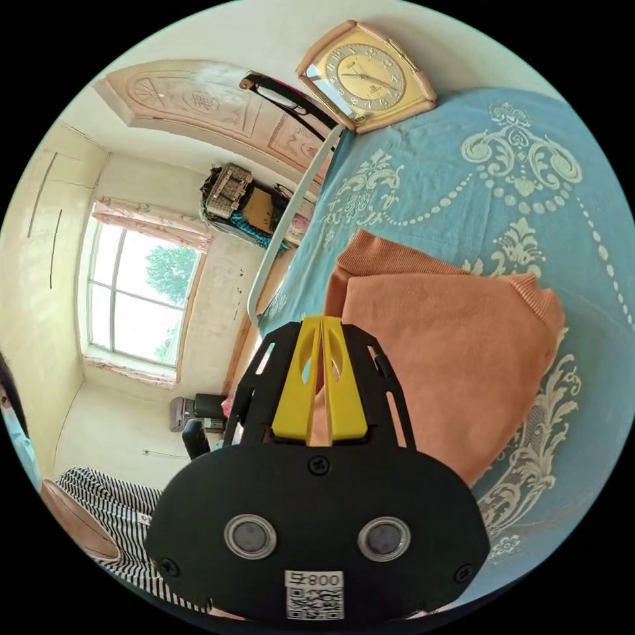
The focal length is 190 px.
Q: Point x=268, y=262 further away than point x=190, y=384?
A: no
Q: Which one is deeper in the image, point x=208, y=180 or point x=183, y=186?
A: The farther one is point x=183, y=186.
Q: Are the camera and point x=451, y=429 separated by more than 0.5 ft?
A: yes
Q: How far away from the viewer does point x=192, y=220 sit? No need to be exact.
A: Close to 7 ft.
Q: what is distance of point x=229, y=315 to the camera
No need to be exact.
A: Approximately 11 ft.
